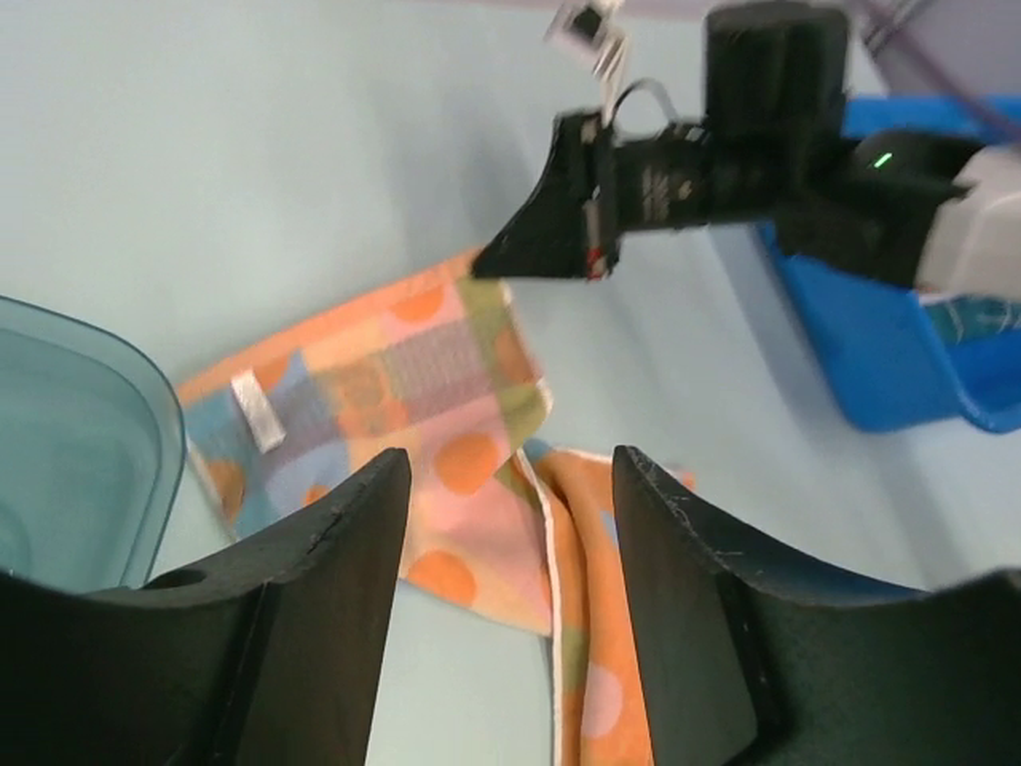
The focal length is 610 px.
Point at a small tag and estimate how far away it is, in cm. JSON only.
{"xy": [264, 423], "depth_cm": 38.8}
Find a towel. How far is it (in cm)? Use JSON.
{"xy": [420, 366], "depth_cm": 42.7}
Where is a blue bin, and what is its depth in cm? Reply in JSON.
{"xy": [895, 375], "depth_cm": 49.1}
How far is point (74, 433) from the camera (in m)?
0.362
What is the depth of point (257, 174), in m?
0.466
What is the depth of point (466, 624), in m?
0.396
